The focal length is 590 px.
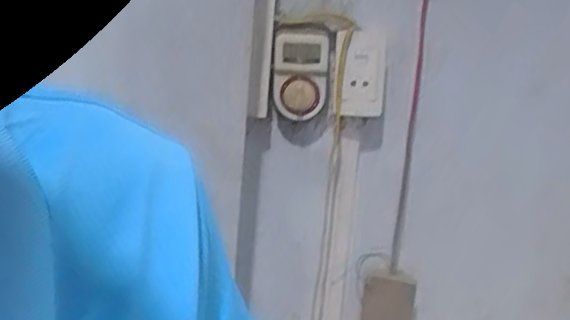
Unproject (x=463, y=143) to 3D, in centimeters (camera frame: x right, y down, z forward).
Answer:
(31.5, -2.8, 104.5)

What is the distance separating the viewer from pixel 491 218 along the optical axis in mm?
1044

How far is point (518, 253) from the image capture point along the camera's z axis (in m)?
0.992

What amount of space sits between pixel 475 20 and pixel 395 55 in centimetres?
13.8

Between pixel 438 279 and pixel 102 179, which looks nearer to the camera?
pixel 102 179

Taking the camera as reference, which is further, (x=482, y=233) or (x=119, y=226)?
(x=482, y=233)

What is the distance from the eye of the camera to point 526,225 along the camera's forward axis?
0.969 m

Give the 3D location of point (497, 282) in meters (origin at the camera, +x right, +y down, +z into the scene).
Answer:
(0.371, 0.214, 1.037)

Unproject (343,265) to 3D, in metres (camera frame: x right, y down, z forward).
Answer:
(0.092, 0.168, 0.942)

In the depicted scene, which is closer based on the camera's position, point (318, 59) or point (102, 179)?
point (102, 179)

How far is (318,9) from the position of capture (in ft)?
2.819

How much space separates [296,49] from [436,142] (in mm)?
400

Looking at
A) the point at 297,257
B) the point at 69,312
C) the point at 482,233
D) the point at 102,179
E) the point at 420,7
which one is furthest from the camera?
the point at 482,233

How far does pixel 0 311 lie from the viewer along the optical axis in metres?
0.195

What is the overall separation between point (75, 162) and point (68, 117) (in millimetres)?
22

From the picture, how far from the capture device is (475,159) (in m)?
1.027

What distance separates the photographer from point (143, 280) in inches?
9.75

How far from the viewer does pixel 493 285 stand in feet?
3.437

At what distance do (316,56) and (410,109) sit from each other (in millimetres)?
175

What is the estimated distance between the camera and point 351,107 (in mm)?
857

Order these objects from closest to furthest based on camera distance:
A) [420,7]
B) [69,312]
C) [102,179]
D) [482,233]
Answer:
[69,312]
[102,179]
[420,7]
[482,233]

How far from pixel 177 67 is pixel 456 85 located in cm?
48.3

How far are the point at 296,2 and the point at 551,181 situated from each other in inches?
18.28
